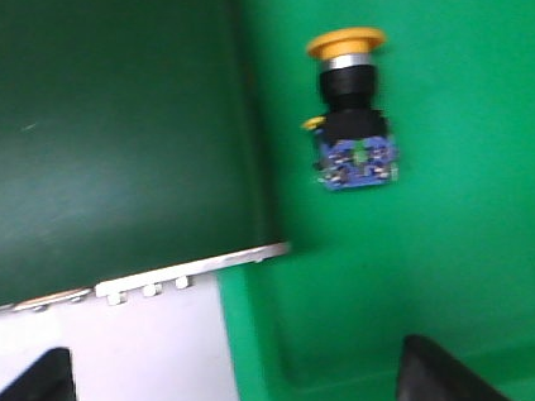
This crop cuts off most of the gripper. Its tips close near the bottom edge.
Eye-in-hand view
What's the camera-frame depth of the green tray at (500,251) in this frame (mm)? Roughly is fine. It's 327 millimeters away.
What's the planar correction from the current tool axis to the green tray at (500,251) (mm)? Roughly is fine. You'd move 137 millimeters right and 58 millimeters down.
